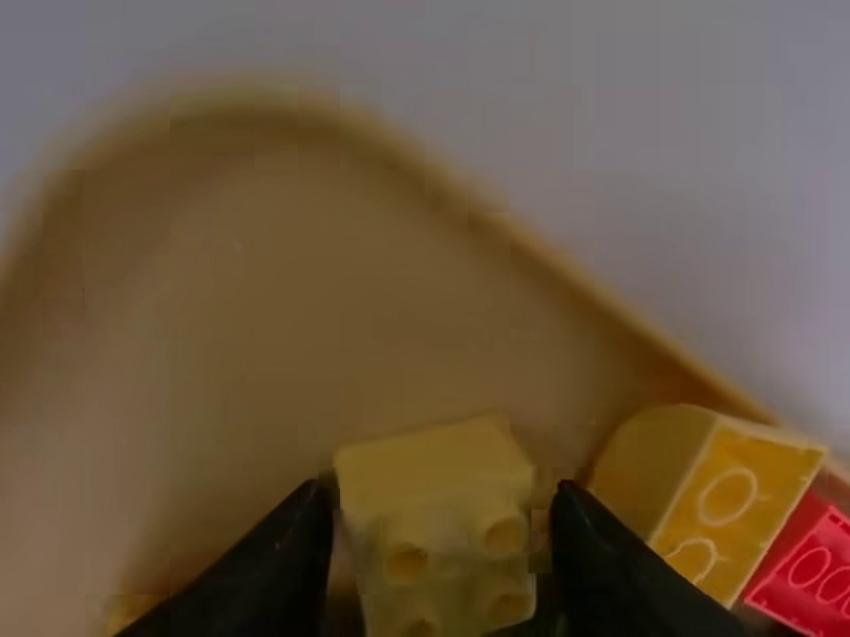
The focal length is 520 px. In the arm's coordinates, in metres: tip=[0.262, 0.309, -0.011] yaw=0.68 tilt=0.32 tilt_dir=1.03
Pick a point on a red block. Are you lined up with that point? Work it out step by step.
Red block: at (798, 584)
Spot straight below the gripper: (439, 511)
Gap right in the picture ≈ 0.099 m
Gap up in the picture ≈ -0.046 m
Picture right, in the arm's axes = (cos(yaw), sin(yaw)) = (cos(0.68), sin(0.68)) = (0.778, 0.629)
Picture up, in the arm's axes = (-sin(yaw), cos(yaw)) = (-0.629, 0.778)
Move = gap right × picture right + gap up × picture up = 0.099 × (0.778, 0.629) + (-0.046) × (-0.629, 0.778) = (0.106, 0.026) m
Goal = tip + move = (0.262, 0.309) + (0.106, 0.026) = (0.368, 0.335) m
Distance to move = √(0.106² + 0.026²) = 0.109 m
Lined up (within 0.02 m)? 0.109 ≥ 0.02, so no
